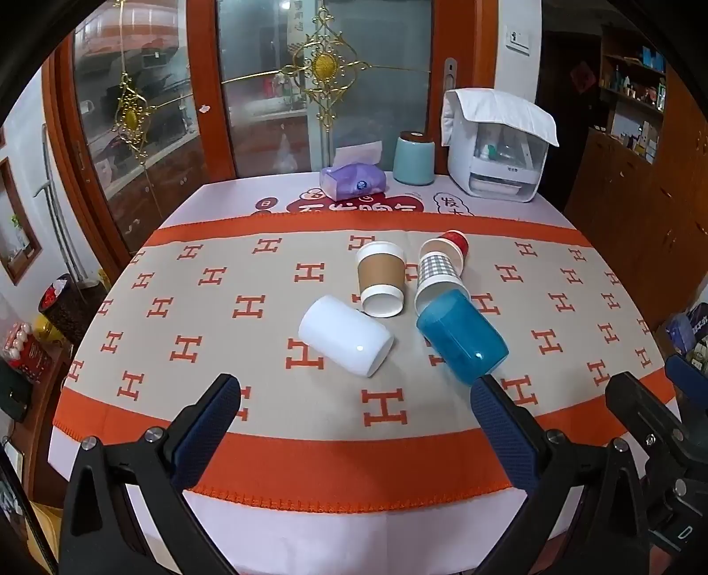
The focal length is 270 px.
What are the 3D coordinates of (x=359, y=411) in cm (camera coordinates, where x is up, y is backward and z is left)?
(-12.0, -27.6, -0.8)

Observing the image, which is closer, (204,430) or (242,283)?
(204,430)

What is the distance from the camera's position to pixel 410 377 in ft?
0.996

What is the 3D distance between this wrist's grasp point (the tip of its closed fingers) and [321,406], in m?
0.173

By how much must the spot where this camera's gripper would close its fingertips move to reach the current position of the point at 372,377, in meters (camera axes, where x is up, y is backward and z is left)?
(-0.054, -0.174, -0.024)

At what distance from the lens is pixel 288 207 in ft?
1.935

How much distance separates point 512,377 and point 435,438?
13.2cm

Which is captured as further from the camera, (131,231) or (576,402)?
(131,231)

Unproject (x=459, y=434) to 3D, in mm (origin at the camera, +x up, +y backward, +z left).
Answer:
(-144, -252, -116)

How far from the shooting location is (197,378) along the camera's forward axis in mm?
295

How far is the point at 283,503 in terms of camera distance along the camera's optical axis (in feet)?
0.668

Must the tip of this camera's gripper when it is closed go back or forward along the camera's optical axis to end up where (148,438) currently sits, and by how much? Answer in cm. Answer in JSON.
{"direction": "back", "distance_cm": 7.2}

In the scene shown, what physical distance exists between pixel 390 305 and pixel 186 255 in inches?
16.32

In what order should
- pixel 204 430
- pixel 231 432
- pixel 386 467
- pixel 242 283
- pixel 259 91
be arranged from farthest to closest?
pixel 259 91, pixel 242 283, pixel 231 432, pixel 386 467, pixel 204 430

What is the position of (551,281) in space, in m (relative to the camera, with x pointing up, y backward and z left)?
(0.036, -0.418, -0.380)

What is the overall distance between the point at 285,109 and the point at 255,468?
83.3 centimetres

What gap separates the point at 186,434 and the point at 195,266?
46.4cm

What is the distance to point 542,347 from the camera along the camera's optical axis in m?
0.321

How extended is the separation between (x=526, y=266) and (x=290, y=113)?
0.727 metres

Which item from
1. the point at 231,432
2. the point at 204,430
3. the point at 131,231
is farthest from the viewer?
the point at 131,231

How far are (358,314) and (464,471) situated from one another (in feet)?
0.685

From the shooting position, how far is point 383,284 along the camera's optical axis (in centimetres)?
33.3

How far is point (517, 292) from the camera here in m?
0.397

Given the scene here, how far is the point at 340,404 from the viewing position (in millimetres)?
282

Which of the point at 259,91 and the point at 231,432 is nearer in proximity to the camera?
the point at 231,432

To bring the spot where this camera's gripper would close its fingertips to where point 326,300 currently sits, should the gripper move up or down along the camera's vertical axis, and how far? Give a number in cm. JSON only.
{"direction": "up", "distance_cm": 3.4}

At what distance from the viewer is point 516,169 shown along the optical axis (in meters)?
0.555
